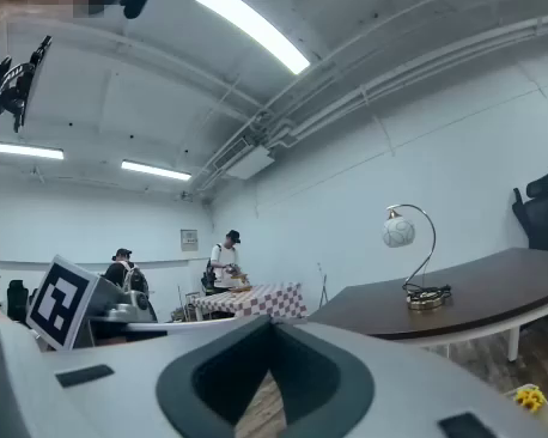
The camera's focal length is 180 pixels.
Report the point-to-point distance between the lamp at [399, 232] and the surface at [294, 121]. Report lengths in feet. Digits only. 8.6
Estimate the distance from the camera to the lamp at [399, 232]. Report lengths in feet. Digits only. 1.8
Camera-to-surface at [327, 131] range in feet? Digits only. 8.7
